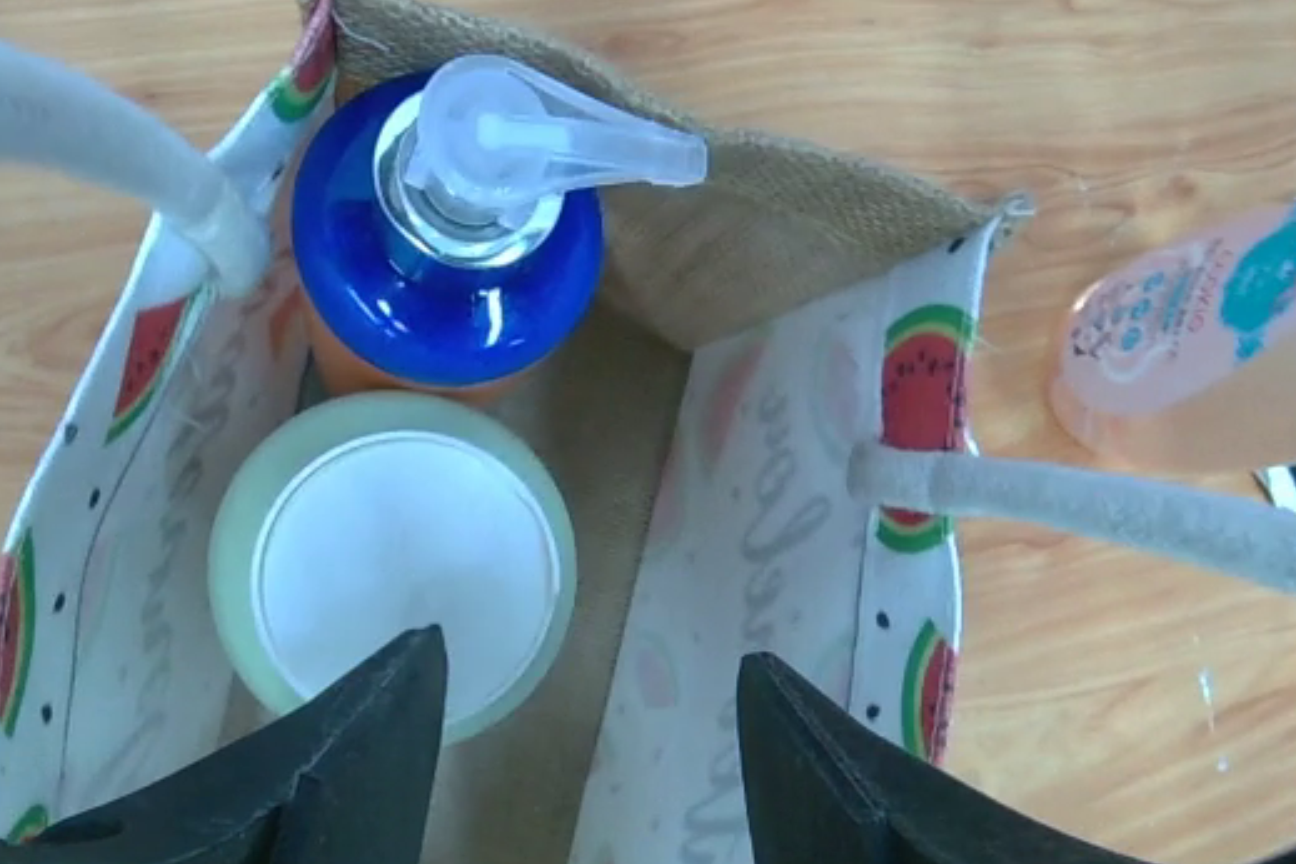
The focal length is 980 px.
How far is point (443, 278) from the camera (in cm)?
15.7
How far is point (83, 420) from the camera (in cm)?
15.0
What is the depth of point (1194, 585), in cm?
37.4
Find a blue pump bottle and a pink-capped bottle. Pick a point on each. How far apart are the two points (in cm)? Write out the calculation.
Blue pump bottle: at (443, 201), depth ≈ 13.9 cm
Pink-capped bottle: at (1214, 355), depth ≈ 28.1 cm
Difference across the image ≈ 20.3 cm
Depth difference = 28.1 − 13.9 = 14.2 cm
Total distance = √(difference across the image² + depth difference²) = √(20.3² + 14.2²) = 24.8 cm
